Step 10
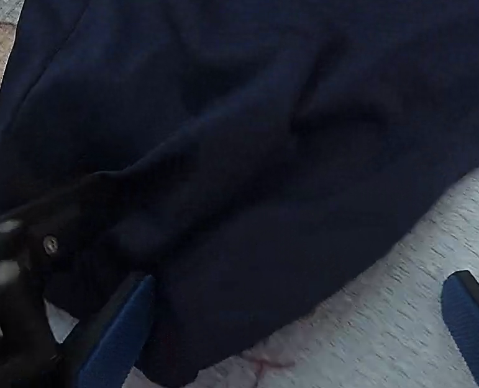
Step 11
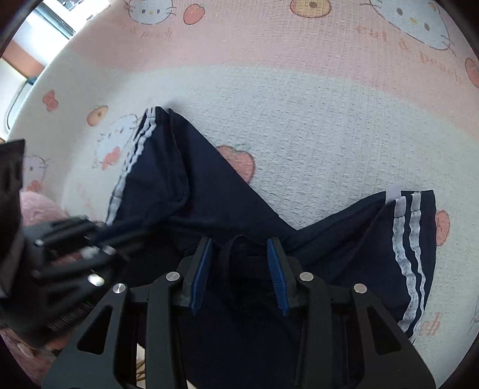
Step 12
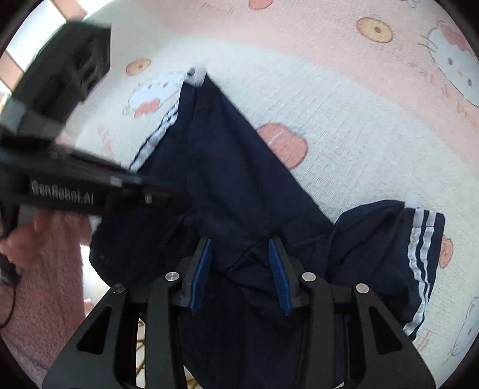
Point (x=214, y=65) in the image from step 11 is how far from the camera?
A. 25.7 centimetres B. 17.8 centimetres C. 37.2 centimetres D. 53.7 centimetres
B
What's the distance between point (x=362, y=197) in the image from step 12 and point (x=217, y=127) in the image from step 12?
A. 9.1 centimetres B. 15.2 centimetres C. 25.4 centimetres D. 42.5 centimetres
B
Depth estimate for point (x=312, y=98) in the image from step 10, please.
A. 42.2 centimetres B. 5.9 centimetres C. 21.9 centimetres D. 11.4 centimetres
D
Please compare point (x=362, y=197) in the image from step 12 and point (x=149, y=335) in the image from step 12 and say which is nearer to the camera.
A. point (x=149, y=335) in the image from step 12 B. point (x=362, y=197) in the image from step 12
A
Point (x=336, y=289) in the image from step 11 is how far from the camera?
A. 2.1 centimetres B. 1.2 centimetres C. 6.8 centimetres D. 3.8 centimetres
C
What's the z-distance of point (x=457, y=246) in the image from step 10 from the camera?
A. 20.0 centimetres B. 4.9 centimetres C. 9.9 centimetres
C
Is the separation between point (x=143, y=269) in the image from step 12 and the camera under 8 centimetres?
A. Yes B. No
B
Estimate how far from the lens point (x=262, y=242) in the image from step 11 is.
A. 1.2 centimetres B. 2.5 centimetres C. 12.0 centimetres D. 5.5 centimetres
C
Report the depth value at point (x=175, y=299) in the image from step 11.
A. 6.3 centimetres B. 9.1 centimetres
A
